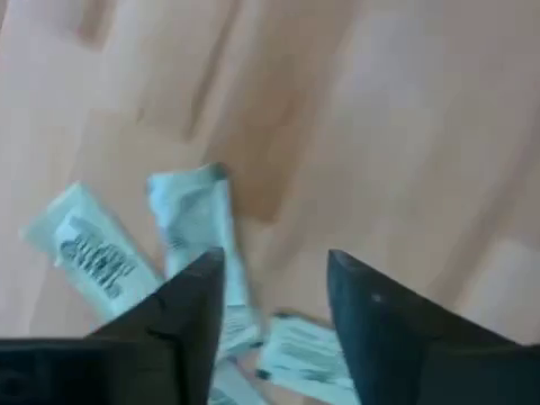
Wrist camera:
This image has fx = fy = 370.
<question>Guess how far the spot at pixel (x=525, y=281) is from the lens.
A: 3 inches B: 6 inches</question>
<answer>B</answer>
<question>The spot at pixel (x=406, y=107) is how far from the camera?
A: 6 inches B: 11 inches C: 3 inches</question>
<answer>A</answer>
<question>Which is the more faraway one, the spot at pixel (x=158, y=343) or the spot at pixel (x=194, y=286)?
A: the spot at pixel (x=158, y=343) B: the spot at pixel (x=194, y=286)</question>
<answer>B</answer>
<question>Which is the more distant of the spot at pixel (x=197, y=384) and the spot at pixel (x=14, y=81)?
A: the spot at pixel (x=14, y=81) B: the spot at pixel (x=197, y=384)</question>
<answer>A</answer>
